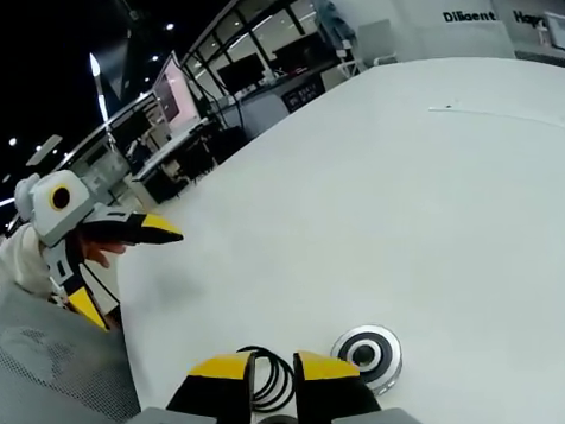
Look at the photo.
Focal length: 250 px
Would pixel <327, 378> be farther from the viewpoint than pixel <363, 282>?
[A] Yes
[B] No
[B]
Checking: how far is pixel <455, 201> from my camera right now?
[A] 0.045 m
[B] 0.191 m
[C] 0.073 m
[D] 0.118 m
[B]
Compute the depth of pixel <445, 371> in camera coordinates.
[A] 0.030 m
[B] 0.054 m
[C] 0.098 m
[C]
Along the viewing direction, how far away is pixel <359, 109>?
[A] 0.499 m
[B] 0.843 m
[A]
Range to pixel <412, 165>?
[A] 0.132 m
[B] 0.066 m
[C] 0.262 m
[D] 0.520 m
[C]
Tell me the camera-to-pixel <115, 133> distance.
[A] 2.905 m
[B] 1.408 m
[A]
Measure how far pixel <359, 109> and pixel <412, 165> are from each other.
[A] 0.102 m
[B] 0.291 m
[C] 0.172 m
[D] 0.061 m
[B]
